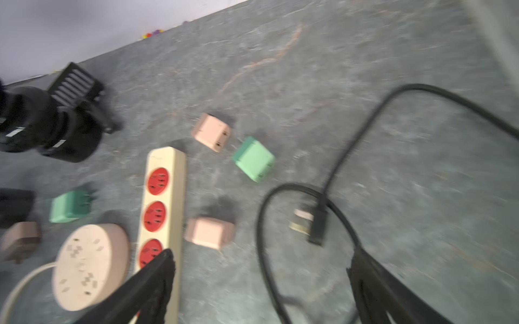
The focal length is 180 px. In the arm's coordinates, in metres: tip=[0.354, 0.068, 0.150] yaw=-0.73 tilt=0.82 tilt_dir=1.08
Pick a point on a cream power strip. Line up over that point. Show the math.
Cream power strip: pixel (165, 178)
Spot straight below the gripper: (289, 240)
Error right in the image ≈ -0.171 m
Error up in the image ≈ 0.075 m
Image right, in the arm's axes = (cos(yaw), sin(yaw)) = (cos(-0.73), sin(-0.73)) = (0.745, -0.667)
Image up, in the arm's axes = (-sin(yaw), cos(yaw)) = (0.667, 0.745)
Move = error right · image right + error up · image up = -0.171 · (0.745, -0.667) + 0.075 · (0.667, 0.745) = (-0.077, 0.170) m
New position = tip + move = (0.354, 0.068) + (-0.077, 0.170) = (0.277, 0.238) m
Length of the move = √((-0.077)² + 0.170²) = 0.187 m
Already lined up (within 0.02 m)? 0.187 ≥ 0.02, so no
